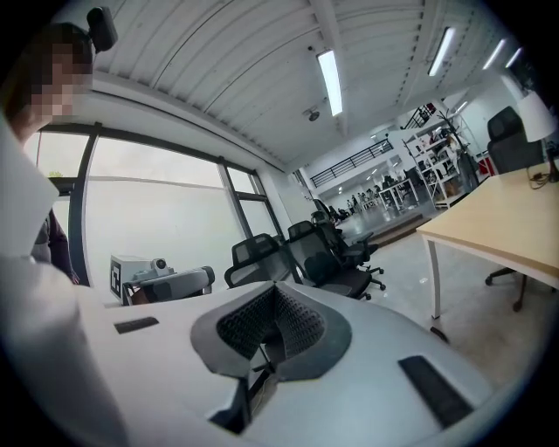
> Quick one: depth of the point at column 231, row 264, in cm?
147
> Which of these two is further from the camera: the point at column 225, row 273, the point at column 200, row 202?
point at column 200, row 202
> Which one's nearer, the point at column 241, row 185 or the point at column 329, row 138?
point at column 241, row 185
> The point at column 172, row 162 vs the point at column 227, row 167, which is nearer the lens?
point at column 172, row 162
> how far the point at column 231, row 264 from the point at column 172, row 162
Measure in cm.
141
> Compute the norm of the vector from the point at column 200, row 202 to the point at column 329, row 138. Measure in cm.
353
